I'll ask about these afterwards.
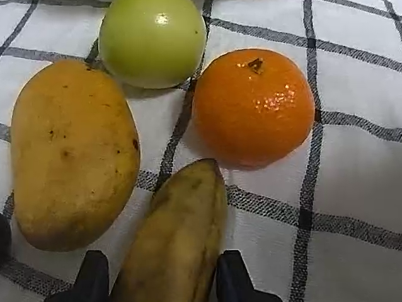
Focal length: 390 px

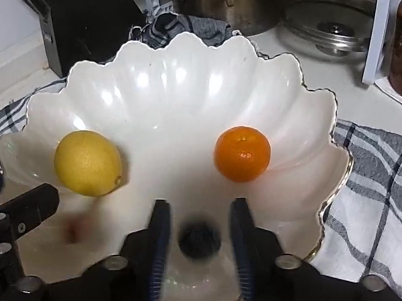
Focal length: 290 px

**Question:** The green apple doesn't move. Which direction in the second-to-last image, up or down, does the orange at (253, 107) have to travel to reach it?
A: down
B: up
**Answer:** B

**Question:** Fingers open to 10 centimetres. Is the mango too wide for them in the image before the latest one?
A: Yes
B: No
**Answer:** B

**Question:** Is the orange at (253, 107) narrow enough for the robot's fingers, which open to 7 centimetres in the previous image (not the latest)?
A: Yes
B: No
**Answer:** A

